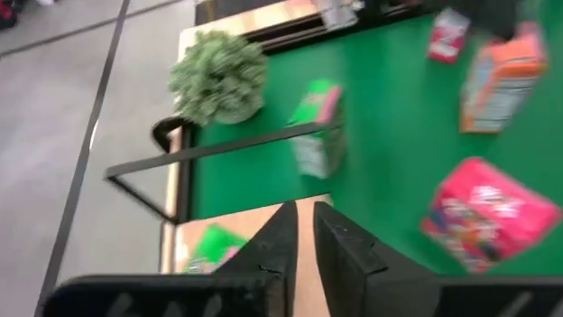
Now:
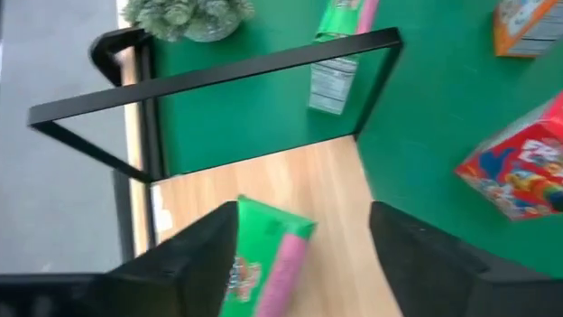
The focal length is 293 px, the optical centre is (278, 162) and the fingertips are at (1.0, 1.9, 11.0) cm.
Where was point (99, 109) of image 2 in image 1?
[148, 168]
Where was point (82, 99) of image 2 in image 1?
[137, 163]
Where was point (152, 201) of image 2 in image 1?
[176, 238]
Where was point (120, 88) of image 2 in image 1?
[166, 154]
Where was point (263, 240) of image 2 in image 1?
[217, 249]
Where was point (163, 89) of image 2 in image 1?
[190, 156]
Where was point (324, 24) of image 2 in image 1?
[295, 115]
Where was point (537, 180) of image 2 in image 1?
[469, 232]
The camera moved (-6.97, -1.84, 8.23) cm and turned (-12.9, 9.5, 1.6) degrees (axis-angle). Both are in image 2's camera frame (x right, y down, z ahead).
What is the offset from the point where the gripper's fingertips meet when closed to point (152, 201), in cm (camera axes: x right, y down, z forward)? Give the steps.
Same point in image 1: (176, 238)
Lens distortion: small
With the camera's turn undone = (176, 238) rotated by (12.9, -9.5, -1.6) degrees = (124, 177)
Shift in x = 124 − 152 = -28 px
Pixels from centre = 124 − 278 = -154 px
Depth = (focal length × move right − pixels from centre × move ahead) ÷ shift = (293 × (-6.97) − (-154) × 8.23) ÷ (-28) = (-2042.21 − (-1267.42)) ÷ (-28) = -774.79 ÷ (-28) = 27.7 cm
Right of the camera = (x − centre x) × depth ÷ focal length = (152 − 278) × 27.7 ÷ 293 = -11.9 cm
Down from the camera = (y − centre y) × depth ÷ focal length = (201 − 162) × 27.7 ÷ 293 = 3.7 cm
Offset = (right, down, depth) − fingertips = (-11.9, 3.7, 27.7) − (1.0, 1.9, 11.0) = (-12.9, 1.8, 16.7) cm
Between the fingers? no
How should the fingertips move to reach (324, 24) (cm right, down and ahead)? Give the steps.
Same point in image 1: (295, 115)
Lens distortion: small
With the camera's turn undone = (295, 115) rotated by (12.9, -9.5, -1.6) degrees = (243, 43)
Shift in x = 243 − 324 = -81 px
Pixels from centre = 243 − 278 = -35 px
Depth = (focal length × move right − pixels from centre × move ahead) ÷ shift = (293 × (-6.97) − (-35) × 8.23) ÷ (-81) = (-2042.21 − (-288.05)) ÷ (-81) = -1754.16 ÷ (-81) = 21.7 cm
Right of the camera = (x − centre x) × depth ÷ focal length = (324 − 278) × 21.7 ÷ 293 = 3.4 cm
Down from the camera = (y − centre y) × depth ÷ focal length = (24 − 162) × 21.7 ÷ 293 = -10.2 cm
Offset = (right, down, depth) − fingertips = (3.4, -10.2, 21.7) − (1.0, 1.9, 11.0) = (2.4, -12.1, 10.7) cm
Between the fingers? no
